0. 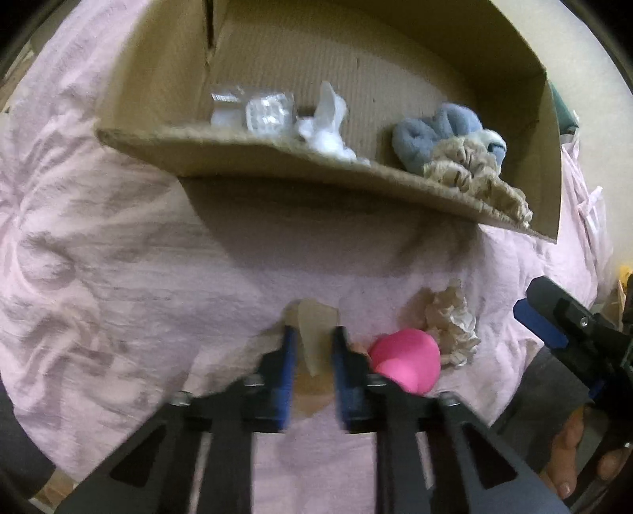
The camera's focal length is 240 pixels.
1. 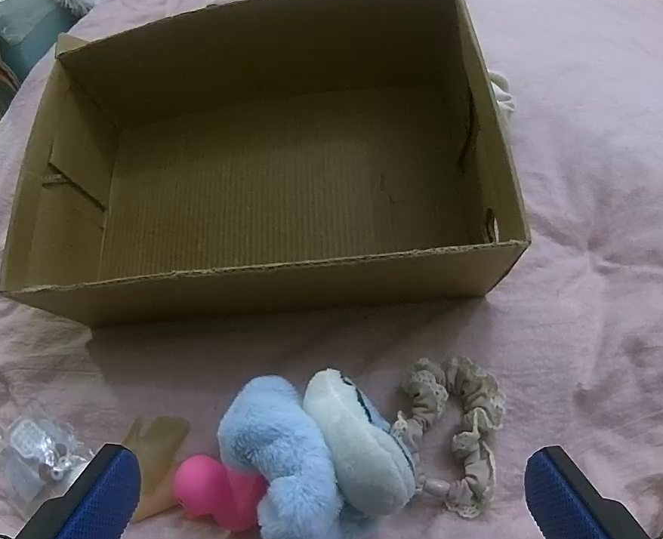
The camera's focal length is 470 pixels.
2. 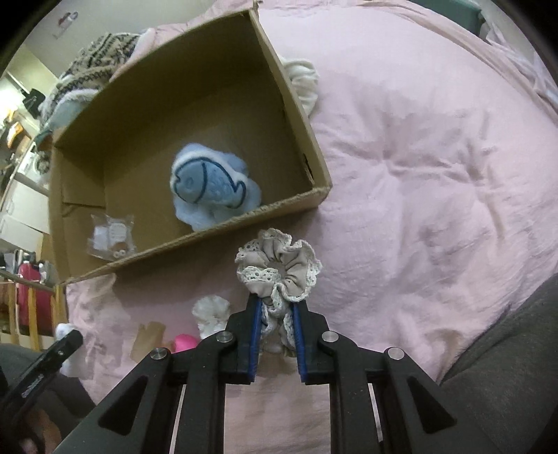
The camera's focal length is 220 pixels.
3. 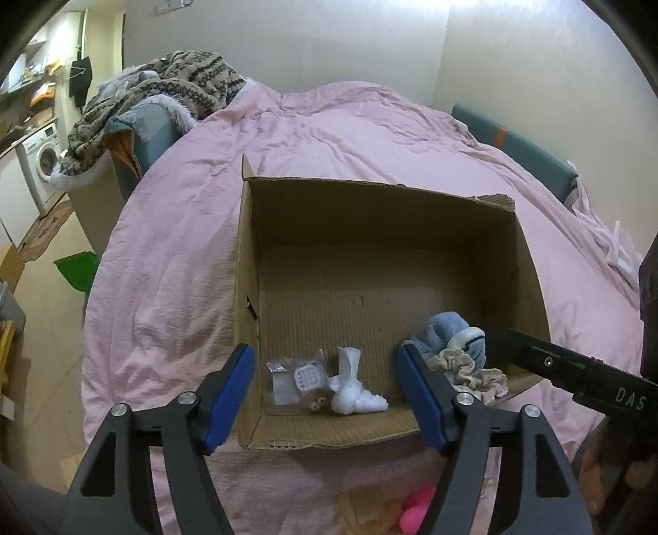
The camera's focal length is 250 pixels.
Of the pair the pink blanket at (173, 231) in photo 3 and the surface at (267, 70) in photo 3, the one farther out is the surface at (267, 70) in photo 3.
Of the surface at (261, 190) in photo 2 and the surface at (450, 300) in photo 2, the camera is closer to the surface at (450, 300) in photo 2.
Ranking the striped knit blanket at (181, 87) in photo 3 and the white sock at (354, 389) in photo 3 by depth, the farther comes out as the striped knit blanket.
